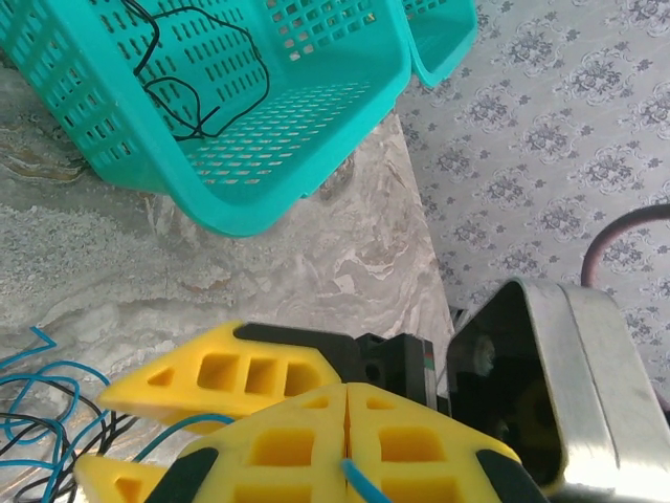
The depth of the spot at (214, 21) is 30 centimeters.
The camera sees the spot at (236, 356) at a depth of 12 centimeters.
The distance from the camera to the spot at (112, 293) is 22 centimeters.
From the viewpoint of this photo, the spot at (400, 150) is 54 centimeters away.
